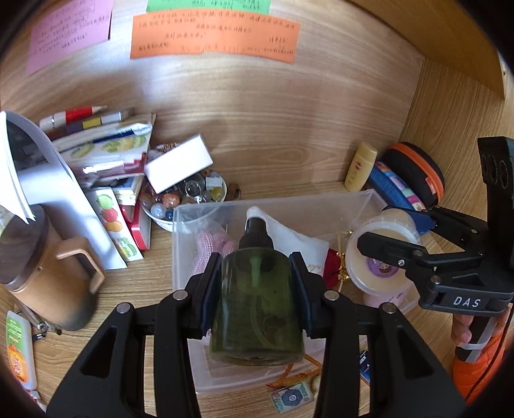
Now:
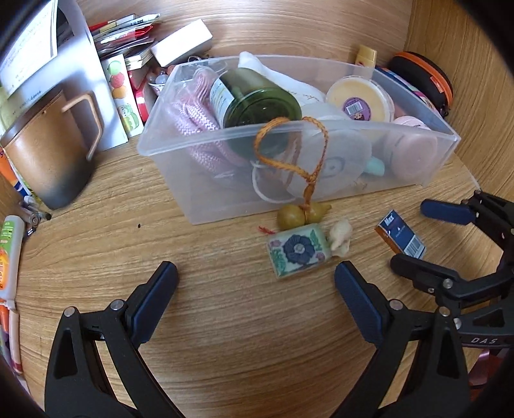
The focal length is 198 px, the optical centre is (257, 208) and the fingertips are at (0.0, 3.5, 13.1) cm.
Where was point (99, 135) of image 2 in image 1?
[101, 278]
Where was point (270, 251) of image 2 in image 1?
[272, 399]
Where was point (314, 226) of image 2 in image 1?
[304, 383]
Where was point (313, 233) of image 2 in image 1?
[302, 385]
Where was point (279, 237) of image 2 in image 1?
[278, 391]
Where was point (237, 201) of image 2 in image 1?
[251, 377]
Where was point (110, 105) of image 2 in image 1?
[105, 239]
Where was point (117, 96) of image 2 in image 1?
[111, 229]
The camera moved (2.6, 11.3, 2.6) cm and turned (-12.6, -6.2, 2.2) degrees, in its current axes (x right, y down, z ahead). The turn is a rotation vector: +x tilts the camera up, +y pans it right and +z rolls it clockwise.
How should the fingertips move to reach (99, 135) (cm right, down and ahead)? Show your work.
Match in image 1: (101, 278)
Lens distortion: too large to triangulate
Depth ≈ 14.1 cm
Right of the camera ≈ -15.8 cm
Down from the camera ≈ -7.2 cm
Offset = (right, down, depth) - fingertips = (-15.8, -7.2, 14.1) - (0.0, 3.5, 13.1) = (-15.8, -10.7, 1.0) cm
Between the fingers? no
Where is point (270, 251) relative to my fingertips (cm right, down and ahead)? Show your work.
Match in image 1: (272, 399)
Lens distortion: too large to triangulate
Depth ≈ 11.5 cm
Right of the camera = (x - centre x) · depth / focal length = (270 - 257) · 11.5 / 198 = 0.8 cm
Down from the camera = (y - centre y) · depth / focal length = (251 - 208) · 11.5 / 198 = 2.5 cm
Offset = (right, down, depth) - fingertips = (0.8, 2.5, 11.5) - (0.0, 3.5, 13.1) = (0.8, -1.0, -1.6) cm
Between the fingers? maybe
